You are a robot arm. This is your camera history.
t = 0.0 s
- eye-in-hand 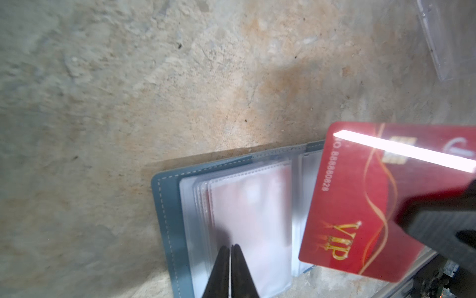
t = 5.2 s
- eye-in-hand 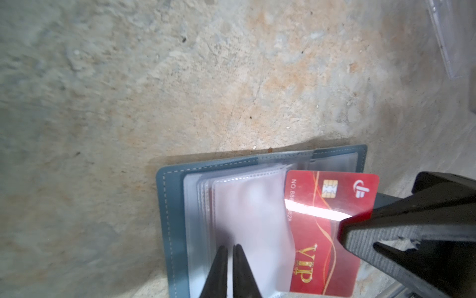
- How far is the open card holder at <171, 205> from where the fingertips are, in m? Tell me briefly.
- 0.041 metres from the fingertips.
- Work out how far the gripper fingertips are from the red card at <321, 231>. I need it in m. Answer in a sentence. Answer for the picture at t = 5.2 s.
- It measures 0.064 metres.
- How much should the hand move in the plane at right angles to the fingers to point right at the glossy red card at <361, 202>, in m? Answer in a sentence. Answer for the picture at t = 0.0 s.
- The offset is 0.065 metres right and 0.034 metres up.
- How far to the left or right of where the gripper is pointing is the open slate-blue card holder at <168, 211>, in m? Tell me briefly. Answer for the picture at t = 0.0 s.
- 0.031 metres left, roughly.
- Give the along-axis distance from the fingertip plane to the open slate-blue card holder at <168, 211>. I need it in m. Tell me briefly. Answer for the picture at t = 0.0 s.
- About 0.005 metres along the axis.
